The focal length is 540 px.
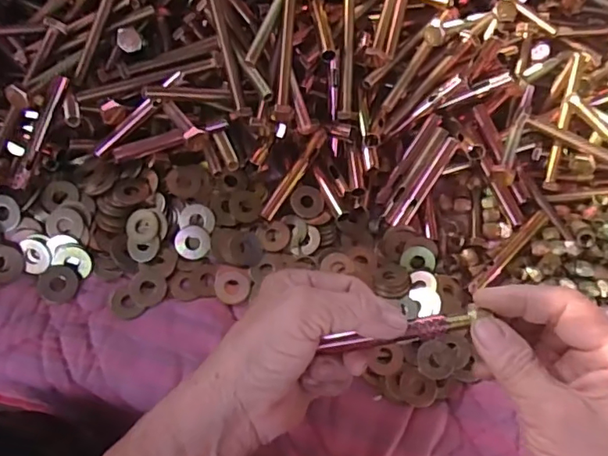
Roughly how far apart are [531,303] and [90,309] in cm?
27.2

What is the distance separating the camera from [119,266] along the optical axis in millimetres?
369

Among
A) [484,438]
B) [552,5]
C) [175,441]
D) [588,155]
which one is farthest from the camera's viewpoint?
[552,5]

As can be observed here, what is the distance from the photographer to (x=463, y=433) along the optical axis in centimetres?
34.1

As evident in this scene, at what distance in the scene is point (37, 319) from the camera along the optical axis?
34.8cm

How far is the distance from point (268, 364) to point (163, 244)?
0.15 m

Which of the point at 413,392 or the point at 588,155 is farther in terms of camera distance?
the point at 588,155

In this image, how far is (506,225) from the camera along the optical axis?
0.41m

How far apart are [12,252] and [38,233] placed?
0.068 feet

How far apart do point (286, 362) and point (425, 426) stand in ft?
0.43

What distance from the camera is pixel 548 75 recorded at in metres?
0.44

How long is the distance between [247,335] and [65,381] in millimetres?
154

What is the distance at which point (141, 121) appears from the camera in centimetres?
38.1

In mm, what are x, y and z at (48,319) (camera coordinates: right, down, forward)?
(-167, 60, 350)

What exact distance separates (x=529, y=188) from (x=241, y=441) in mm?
280

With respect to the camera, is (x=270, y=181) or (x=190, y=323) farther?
(x=270, y=181)

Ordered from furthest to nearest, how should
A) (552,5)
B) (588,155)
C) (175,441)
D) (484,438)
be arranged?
(552,5) > (588,155) > (484,438) > (175,441)

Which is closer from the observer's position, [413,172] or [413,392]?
[413,392]

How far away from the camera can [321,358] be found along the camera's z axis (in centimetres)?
29.0

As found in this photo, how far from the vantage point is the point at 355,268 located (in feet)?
1.25

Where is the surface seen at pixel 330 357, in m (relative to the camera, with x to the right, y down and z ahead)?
(0.014, 0.070, 0.292)

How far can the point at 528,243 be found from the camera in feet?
1.28

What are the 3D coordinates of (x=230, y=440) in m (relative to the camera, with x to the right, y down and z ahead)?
(-0.036, 0.106, 0.266)
